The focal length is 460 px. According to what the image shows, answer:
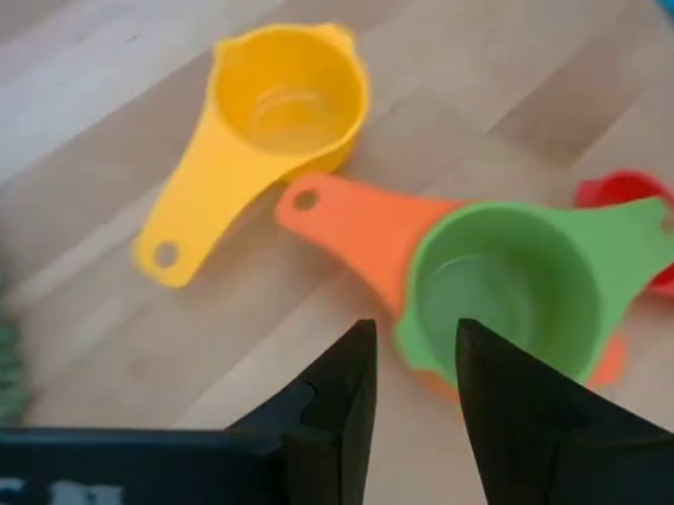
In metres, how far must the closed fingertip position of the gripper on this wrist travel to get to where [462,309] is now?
0.111

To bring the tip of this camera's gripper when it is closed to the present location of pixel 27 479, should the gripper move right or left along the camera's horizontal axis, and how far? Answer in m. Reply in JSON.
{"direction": "left", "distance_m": 0.044}

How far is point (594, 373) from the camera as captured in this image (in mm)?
171

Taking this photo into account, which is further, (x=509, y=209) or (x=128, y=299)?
(x=128, y=299)

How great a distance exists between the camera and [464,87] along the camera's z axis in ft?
0.866

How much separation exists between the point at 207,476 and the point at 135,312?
197 mm

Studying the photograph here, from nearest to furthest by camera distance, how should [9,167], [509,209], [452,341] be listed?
[509,209] < [452,341] < [9,167]

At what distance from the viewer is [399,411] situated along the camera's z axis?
0.208 m

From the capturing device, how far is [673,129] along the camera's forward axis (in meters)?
0.264

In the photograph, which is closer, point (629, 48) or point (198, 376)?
point (198, 376)

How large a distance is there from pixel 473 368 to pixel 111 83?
24.6cm

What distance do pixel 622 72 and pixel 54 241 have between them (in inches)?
13.26

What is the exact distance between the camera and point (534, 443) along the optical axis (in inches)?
2.47

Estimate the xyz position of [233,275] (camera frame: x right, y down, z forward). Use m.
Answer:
(-0.049, 0.011, 0.223)

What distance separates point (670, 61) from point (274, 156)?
27.0 centimetres

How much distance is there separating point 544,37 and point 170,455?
1.054ft

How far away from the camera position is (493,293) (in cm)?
21.2

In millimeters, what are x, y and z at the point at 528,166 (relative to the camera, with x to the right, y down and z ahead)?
(109, -49, 251)

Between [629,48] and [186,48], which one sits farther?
[629,48]

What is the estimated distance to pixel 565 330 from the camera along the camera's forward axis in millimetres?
185

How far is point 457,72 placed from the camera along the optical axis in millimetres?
267

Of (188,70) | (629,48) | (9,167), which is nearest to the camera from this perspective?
(9,167)

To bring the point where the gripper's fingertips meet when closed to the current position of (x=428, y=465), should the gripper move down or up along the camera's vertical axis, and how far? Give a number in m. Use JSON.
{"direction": "down", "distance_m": 0.076}

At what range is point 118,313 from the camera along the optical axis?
8.47 inches

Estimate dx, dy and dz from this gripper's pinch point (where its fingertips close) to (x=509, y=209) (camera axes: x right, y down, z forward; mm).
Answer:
(51, -38, 71)

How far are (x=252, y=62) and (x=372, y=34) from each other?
88 millimetres

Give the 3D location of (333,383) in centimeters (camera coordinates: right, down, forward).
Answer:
(0.0, 2.1, 7.2)
